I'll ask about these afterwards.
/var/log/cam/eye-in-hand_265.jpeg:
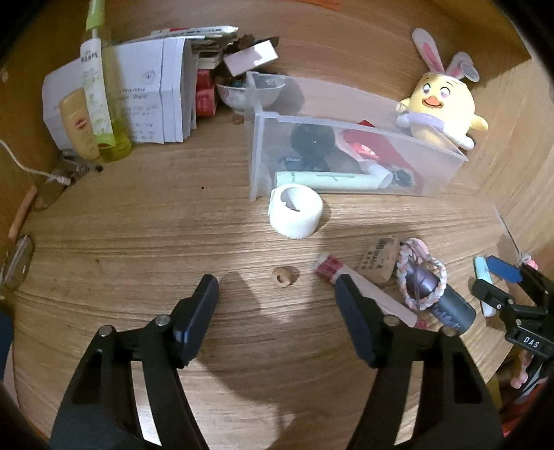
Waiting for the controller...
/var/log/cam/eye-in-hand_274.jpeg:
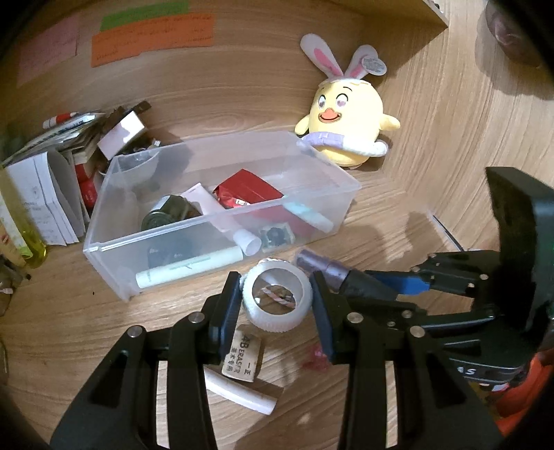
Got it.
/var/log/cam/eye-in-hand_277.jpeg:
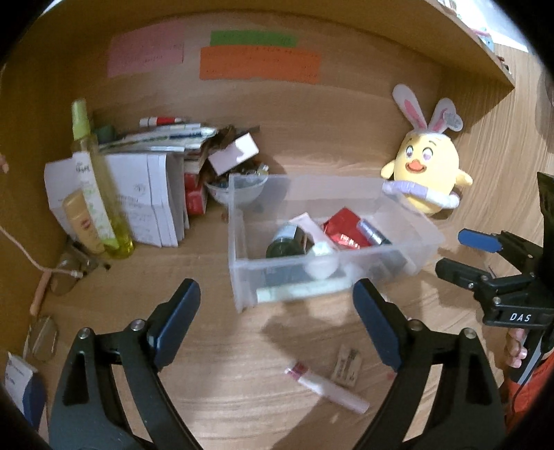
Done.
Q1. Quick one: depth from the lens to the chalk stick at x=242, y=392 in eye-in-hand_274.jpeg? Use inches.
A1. 4.4 inches

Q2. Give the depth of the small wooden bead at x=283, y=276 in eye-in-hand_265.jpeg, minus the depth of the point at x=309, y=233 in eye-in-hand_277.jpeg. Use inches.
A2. -6.4 inches

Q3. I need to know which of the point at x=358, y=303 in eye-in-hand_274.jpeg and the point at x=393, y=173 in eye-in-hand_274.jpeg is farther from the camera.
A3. The point at x=393, y=173 in eye-in-hand_274.jpeg

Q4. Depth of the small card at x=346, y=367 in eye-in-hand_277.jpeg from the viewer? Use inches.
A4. 5.9 inches

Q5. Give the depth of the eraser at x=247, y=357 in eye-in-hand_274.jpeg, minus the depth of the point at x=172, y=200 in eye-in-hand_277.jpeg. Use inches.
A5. -4.1 inches

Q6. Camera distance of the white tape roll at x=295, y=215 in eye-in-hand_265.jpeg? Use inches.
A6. 5.7 inches

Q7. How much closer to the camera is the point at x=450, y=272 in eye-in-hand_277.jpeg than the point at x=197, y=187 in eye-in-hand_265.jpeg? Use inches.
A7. 2.2 inches

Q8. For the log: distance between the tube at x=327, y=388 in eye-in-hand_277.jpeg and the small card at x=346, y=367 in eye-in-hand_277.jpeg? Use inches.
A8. 1.1 inches

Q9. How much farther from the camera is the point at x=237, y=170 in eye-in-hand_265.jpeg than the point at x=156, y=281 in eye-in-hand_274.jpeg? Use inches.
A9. 1.6 inches

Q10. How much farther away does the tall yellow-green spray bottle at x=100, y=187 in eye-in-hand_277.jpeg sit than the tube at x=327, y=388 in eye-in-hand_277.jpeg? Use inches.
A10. 2.1 inches

